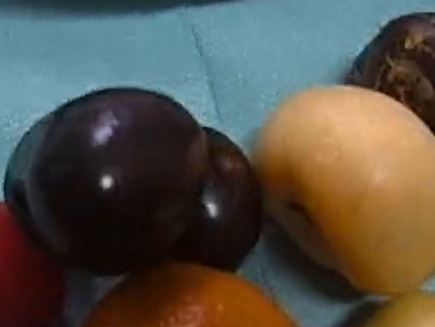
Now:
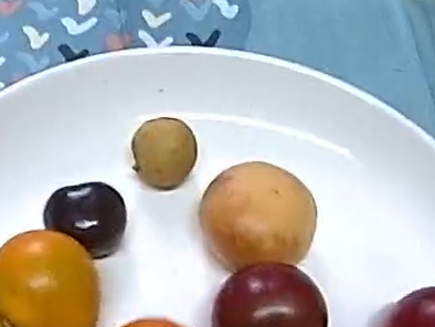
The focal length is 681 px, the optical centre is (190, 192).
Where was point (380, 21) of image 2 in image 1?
out of view
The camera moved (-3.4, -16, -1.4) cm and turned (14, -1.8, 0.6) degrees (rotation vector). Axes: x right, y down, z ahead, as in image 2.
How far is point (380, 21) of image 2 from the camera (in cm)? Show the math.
In image 1: out of view, so can't triangulate
Estimated depth ≈ 36.9 cm
